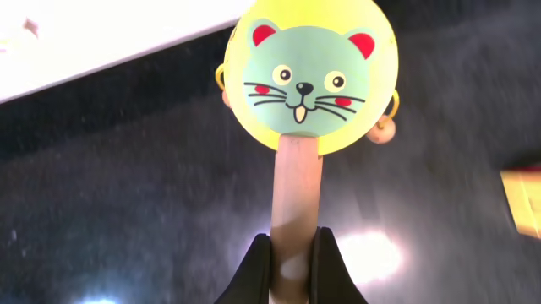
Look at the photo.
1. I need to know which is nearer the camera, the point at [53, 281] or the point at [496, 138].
the point at [496, 138]
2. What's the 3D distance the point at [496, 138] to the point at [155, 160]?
roughly 345 mm
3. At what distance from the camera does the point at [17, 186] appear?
roughly 317 mm
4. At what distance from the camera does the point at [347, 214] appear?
roughly 273 mm
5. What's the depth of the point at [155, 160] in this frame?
roughly 300 mm
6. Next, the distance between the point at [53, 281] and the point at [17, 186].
roughly 117 mm
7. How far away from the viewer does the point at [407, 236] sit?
roughly 265 mm
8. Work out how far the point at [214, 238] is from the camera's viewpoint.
roughly 288 mm
